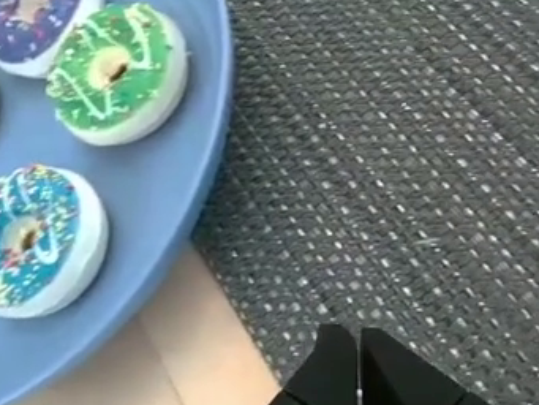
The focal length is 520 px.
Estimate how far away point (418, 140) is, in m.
0.152
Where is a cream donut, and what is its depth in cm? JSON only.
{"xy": [120, 70], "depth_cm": 16.6}
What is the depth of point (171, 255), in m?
0.135
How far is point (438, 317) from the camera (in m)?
0.135
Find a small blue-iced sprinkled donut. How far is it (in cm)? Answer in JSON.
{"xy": [37, 223], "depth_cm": 15.6}
